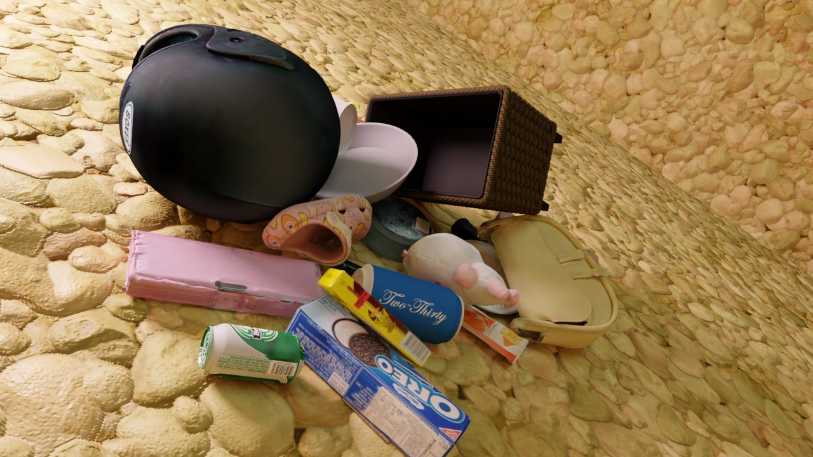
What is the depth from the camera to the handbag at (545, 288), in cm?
95.4
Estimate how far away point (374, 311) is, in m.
0.673
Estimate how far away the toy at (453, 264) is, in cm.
85.1
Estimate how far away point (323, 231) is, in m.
0.755
